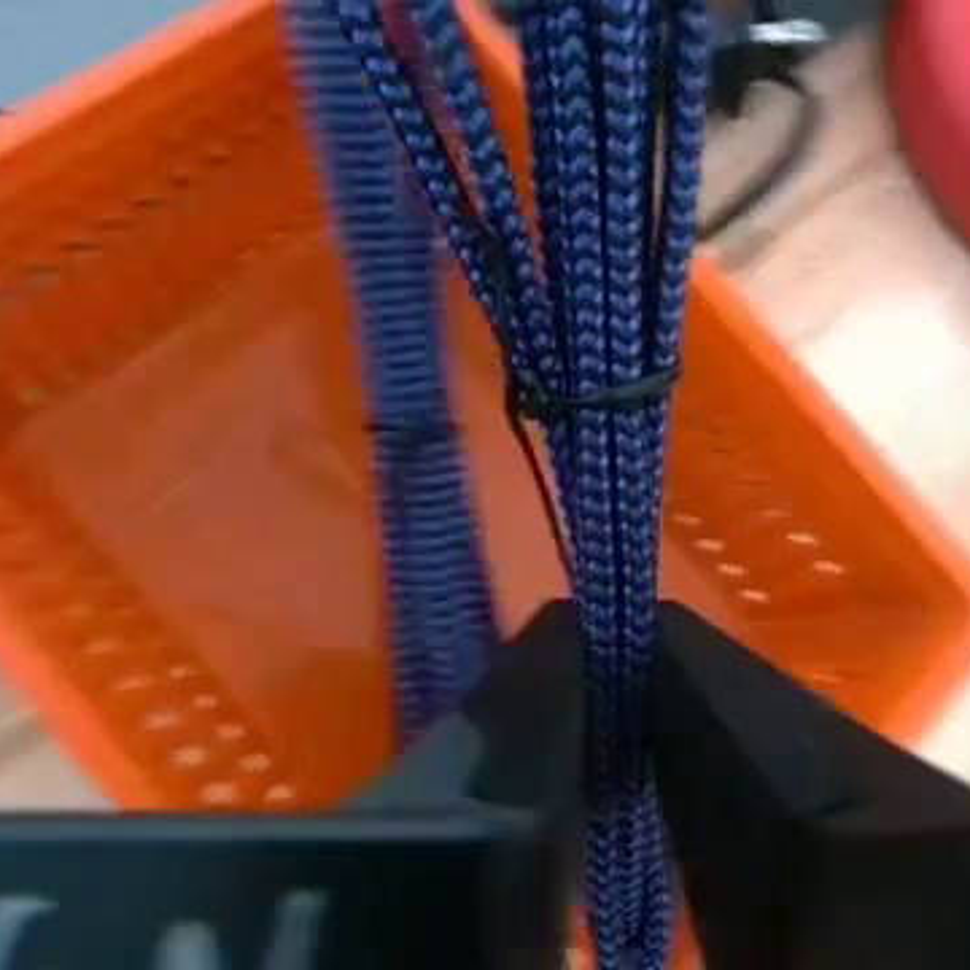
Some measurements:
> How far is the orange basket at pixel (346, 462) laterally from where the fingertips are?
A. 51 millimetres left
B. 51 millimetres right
A.
